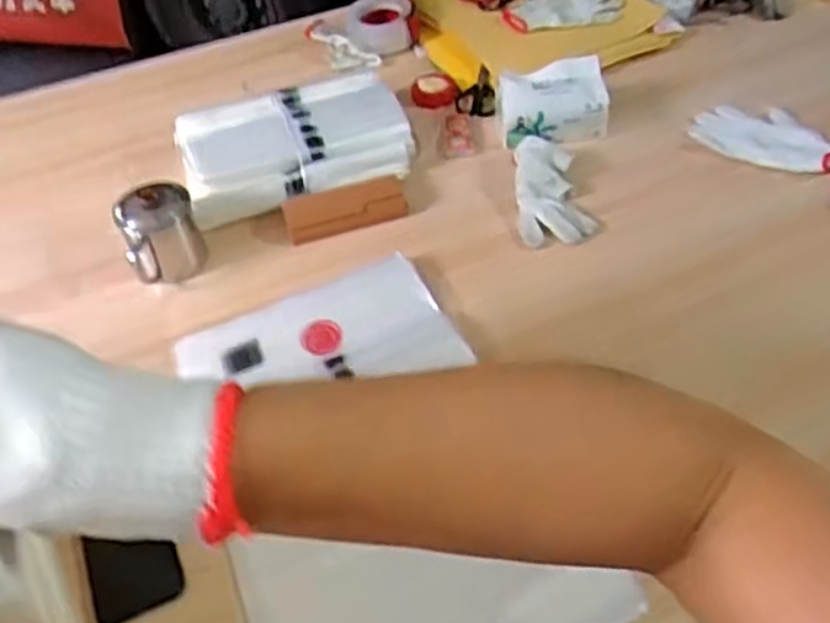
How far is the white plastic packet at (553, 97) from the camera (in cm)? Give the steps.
Endpoints: (499, 113), (609, 95)
Physical span ≈ 15.0 cm
Span in pixels = √((609 − 499)² + (113 − 95)²) = 111 px
Focal length ≈ 780 px
Depth = focal length × physical span / span in pixels = 780 × 15.0 / 111 = 105.4 cm
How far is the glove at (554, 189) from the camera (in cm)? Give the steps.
Endpoints: (536, 136), (536, 248)
Physical span ≈ 14.1 cm
Span in pixels = 248 − 136 = 112 px
Depth = focal length × physical span / span in pixels = 780 × 14.1 / 112 = 98.2 cm
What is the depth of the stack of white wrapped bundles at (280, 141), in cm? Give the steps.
Endpoints: (184, 174), (407, 117)
Physical span ≈ 31.3 cm
Span in pixels = √((407 − 184)² + (174 − 117)²) = 230 px
Depth = focal length × physical span / span in pixels = 780 × 31.3 / 230 = 106.1 cm
